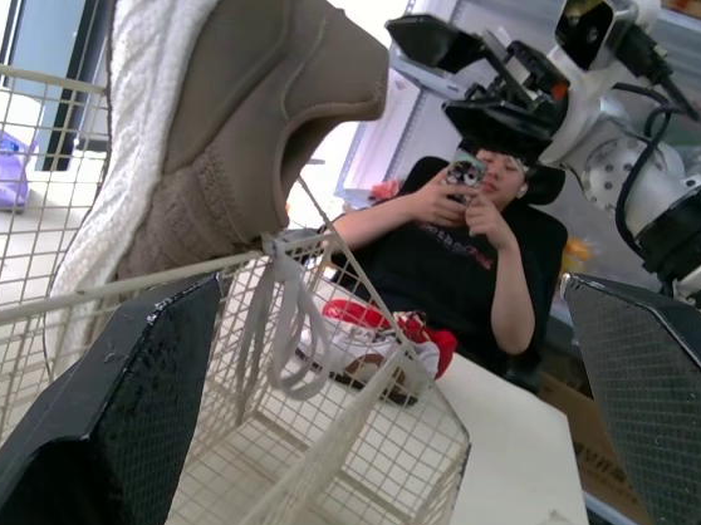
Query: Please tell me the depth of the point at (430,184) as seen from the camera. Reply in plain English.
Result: Seen from the camera, the point at (430,184) lies at a depth of 97.2 cm.
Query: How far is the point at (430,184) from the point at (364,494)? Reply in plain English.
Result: The distance separating the point at (430,184) and the point at (364,494) is roughly 69.8 cm.
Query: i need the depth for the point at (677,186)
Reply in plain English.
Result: Along the camera's viewing axis, the point at (677,186) is 35.0 cm out.
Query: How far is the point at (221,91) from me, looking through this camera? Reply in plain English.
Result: The point at (221,91) has a depth from the camera of 19.4 cm.
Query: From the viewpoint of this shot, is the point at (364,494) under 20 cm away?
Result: no
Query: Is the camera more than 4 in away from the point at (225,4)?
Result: yes
